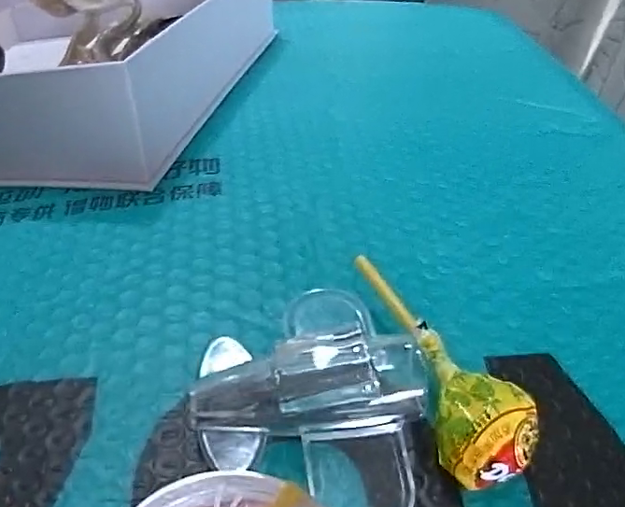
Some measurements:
**Question:** Depth of pixel (x=298, y=76) from the viewer, in m? Round it.
**Answer:** 0.33 m.

**Question:** What's the camera depth reading for pixel (x=176, y=352), in m? Round it.
**Answer:** 0.16 m.

**Question:** Between pixel (x=70, y=115) and pixel (x=374, y=160), how much farther out is the latter, in m? Round it.
**Answer:** 0.04 m.

**Question:** Of the two, pixel (x=595, y=347) and pixel (x=499, y=130), which is closest to the camera?
**Answer:** Pixel (x=595, y=347).

**Question:** Determine the distance from pixel (x=374, y=160) to pixel (x=49, y=127). In m, please. Round it.
**Answer:** 0.14 m.

**Question:** Can you tell how far pixel (x=49, y=127) is from the camera, in m? Round it.
**Answer:** 0.22 m.

**Question:** Estimate the true distance between pixel (x=499, y=130) and pixel (x=298, y=76). In m, please. Round it.
**Answer:** 0.12 m.

